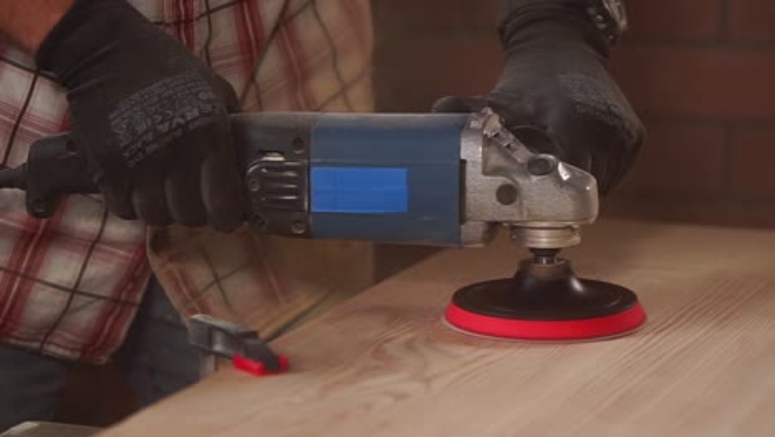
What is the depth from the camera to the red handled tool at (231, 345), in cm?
117.1
